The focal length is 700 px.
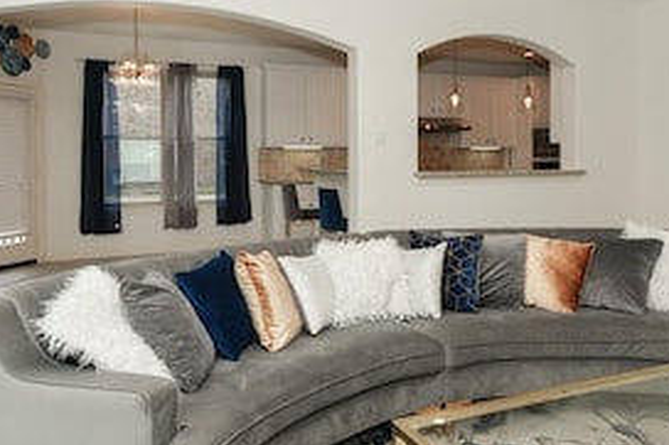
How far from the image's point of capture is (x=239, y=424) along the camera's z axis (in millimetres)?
2089

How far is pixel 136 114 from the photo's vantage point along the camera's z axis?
8.46 m

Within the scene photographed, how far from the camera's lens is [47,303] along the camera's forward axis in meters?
2.27

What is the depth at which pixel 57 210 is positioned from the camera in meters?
8.22

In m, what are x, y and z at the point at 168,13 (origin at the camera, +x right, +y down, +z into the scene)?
(-1.65, -2.10, 7.04)

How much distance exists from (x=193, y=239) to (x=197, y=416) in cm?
679

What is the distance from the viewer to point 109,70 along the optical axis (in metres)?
8.21

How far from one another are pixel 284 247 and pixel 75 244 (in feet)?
19.0

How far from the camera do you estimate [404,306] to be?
10.5ft

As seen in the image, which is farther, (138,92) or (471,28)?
(138,92)

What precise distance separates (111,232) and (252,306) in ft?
19.8

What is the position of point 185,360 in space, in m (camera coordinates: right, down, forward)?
(-0.48, 0.44, 2.30)

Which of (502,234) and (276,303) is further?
(502,234)

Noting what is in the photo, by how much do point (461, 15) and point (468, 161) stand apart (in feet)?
12.1

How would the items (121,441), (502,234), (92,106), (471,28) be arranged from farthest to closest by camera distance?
(92,106)
(471,28)
(502,234)
(121,441)

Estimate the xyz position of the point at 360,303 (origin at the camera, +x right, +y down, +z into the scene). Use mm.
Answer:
(121, 361, 3128)

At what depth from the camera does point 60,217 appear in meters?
8.24

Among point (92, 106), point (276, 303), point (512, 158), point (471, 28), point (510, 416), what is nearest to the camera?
point (510, 416)

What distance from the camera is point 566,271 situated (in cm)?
346

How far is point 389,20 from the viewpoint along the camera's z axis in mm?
5211

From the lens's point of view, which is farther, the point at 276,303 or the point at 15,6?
the point at 15,6

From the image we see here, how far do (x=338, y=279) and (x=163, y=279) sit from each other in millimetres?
857

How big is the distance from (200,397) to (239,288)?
0.66 meters
